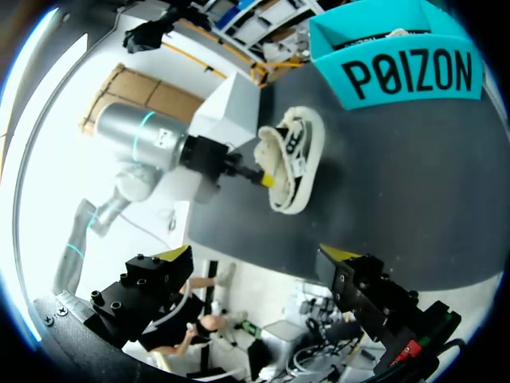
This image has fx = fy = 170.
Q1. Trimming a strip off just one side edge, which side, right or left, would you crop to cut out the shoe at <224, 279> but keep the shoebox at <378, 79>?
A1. Left

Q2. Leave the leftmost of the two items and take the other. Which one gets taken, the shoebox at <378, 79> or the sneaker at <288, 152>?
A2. The shoebox

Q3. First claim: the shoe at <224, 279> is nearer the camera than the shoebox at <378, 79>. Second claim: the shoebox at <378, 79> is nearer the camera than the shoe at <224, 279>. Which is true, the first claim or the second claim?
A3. The second claim

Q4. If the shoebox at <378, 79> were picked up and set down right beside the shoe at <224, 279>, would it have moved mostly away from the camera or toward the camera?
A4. Away from the camera

